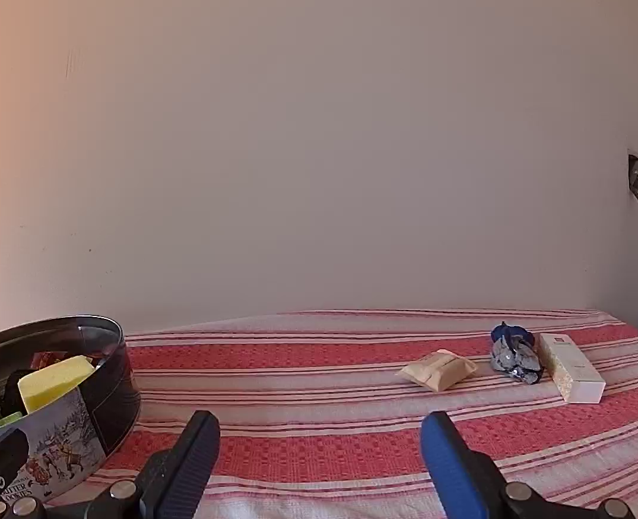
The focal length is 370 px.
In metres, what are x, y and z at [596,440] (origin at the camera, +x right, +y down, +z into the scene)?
(0.231, 0.135, 0.206)

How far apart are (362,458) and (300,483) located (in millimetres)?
50

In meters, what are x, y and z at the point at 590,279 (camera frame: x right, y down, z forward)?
(0.485, 0.013, 0.521)

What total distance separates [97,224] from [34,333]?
0.523 feet

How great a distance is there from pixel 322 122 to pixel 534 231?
1.146 feet

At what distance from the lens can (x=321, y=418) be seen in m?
0.28

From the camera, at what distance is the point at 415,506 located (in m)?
0.18

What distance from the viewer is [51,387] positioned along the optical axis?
20.1 cm

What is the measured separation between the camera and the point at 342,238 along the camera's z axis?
17.92 inches

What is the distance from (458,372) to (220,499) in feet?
0.80

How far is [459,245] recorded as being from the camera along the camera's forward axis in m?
0.48

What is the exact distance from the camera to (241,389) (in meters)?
0.33

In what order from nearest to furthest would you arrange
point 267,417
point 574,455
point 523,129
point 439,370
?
point 574,455, point 267,417, point 439,370, point 523,129

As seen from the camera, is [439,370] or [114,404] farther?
[439,370]

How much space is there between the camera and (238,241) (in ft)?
1.44

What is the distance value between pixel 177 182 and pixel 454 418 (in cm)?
39.2

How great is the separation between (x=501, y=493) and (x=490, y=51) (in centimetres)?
55.8

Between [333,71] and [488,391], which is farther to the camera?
[333,71]

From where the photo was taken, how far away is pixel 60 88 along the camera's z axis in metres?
0.36

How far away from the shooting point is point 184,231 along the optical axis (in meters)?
0.43

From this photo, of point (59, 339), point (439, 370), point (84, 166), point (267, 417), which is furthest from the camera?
point (84, 166)

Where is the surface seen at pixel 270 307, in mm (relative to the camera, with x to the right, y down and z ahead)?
(-61, 60, 457)

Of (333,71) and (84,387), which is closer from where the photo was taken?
(84,387)
